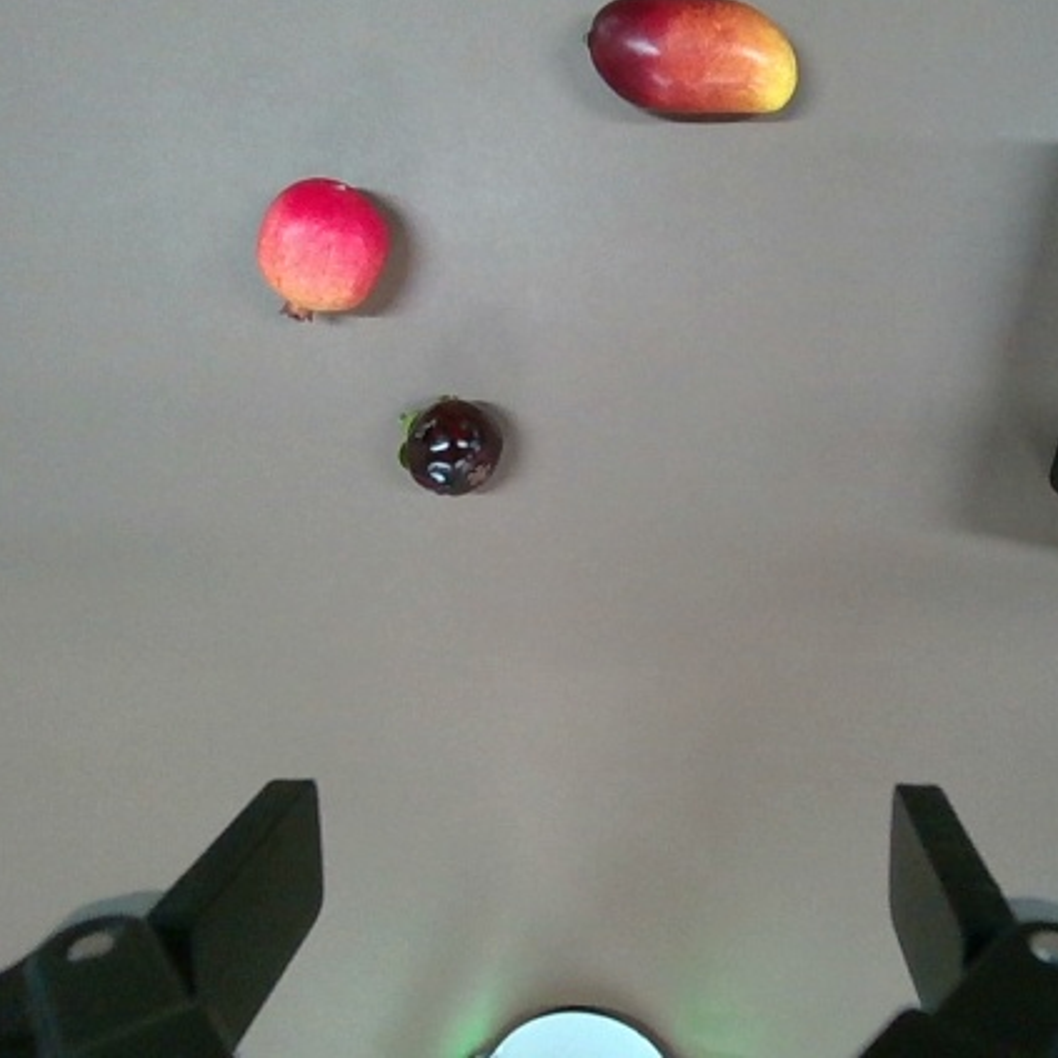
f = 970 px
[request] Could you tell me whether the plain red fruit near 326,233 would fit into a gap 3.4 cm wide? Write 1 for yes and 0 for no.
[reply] 0
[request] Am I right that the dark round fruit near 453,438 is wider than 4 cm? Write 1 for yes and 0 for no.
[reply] 1
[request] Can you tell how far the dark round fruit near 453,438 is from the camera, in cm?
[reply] 59.9 cm.
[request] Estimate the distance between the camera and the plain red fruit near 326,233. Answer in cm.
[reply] 55.9 cm.
